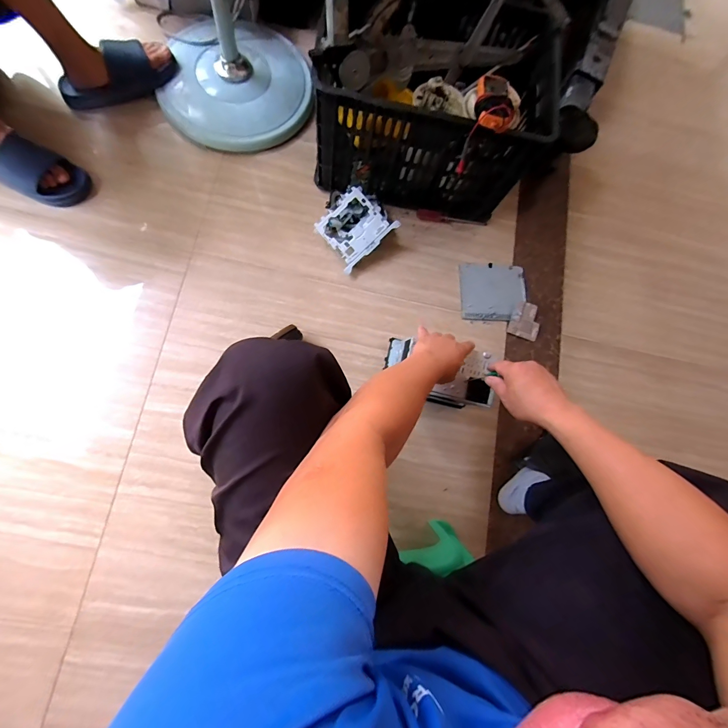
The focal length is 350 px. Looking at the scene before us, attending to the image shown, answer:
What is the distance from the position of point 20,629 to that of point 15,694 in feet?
0.345

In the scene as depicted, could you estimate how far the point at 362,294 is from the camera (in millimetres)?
885

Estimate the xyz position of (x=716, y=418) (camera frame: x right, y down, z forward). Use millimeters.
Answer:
(1027, 158, 1025)

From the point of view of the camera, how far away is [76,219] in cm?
82.3

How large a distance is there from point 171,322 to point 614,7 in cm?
145.6

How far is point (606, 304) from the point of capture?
39.81 inches

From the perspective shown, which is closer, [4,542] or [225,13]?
[4,542]

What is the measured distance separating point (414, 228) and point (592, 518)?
29.34 inches

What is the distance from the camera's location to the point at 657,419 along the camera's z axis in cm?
98.0

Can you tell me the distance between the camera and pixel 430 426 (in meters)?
0.834

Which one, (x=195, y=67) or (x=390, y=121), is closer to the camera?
(x=390, y=121)

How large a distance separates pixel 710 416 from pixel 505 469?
0.683m

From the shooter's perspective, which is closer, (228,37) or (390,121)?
(390,121)

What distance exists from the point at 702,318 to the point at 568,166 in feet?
2.047

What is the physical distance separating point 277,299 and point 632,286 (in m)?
1.047

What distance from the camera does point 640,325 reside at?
1017 mm

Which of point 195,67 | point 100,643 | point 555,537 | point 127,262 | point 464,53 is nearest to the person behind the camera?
point 555,537

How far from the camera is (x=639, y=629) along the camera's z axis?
37.2 cm

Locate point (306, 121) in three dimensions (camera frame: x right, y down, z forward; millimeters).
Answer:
(-150, -636, 921)

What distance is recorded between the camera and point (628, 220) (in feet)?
3.620

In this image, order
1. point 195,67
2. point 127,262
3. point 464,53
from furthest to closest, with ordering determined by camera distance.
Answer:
point 195,67 → point 127,262 → point 464,53

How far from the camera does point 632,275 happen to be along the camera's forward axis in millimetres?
1080

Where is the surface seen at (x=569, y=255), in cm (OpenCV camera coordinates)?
(58.0, -30.7, 99.1)
